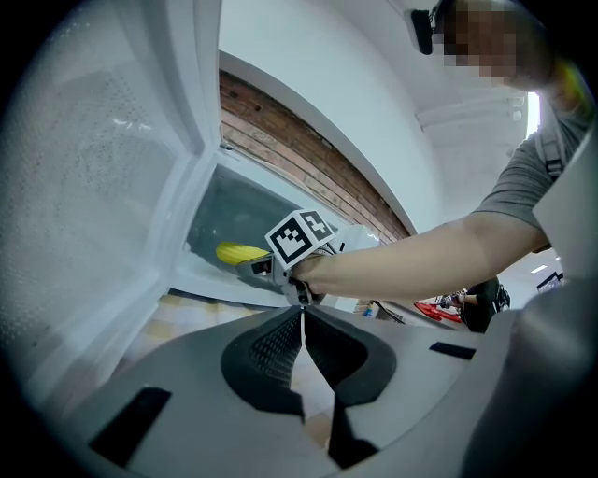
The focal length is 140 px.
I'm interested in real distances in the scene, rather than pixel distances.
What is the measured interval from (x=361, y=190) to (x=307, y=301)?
0.759 meters

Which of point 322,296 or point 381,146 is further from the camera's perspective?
point 381,146

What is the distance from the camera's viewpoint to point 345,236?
33.2 cm

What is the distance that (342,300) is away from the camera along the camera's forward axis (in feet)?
1.074

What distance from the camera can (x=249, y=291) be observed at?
23.7cm

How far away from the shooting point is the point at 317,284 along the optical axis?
8.80 inches

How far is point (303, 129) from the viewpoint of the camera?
0.540 meters

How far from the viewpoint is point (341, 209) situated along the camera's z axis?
2.364ft

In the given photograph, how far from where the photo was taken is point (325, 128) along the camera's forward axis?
19.83 inches

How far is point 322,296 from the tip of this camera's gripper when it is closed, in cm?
14.8

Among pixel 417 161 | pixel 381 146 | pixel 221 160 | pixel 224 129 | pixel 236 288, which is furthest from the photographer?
pixel 417 161

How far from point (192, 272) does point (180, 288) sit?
34mm

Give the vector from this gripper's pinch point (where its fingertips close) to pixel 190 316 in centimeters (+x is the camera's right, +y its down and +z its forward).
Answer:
(-15.7, 5.3, 3.8)

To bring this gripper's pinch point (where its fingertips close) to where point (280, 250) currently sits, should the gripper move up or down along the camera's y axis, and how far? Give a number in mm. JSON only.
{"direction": "up", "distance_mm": 35}

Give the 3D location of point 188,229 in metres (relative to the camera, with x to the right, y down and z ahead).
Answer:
(-0.166, -0.014, 0.178)

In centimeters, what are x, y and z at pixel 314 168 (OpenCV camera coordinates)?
(6.4, -31.9, 60.2)

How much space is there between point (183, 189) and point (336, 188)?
0.670 m

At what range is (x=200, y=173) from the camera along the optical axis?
147mm

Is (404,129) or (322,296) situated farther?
(404,129)

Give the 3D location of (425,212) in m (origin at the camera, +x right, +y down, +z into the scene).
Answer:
(1.340, -0.280, 1.208)

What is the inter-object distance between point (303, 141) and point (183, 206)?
1.921 ft

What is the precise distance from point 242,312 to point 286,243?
14.8cm

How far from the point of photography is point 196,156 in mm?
121

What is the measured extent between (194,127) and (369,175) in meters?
0.807

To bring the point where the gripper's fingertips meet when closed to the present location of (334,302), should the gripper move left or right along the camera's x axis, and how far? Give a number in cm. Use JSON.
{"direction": "right", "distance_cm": 7.6}

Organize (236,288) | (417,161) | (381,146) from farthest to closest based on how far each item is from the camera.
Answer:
1. (417,161)
2. (381,146)
3. (236,288)

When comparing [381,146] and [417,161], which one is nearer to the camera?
[381,146]
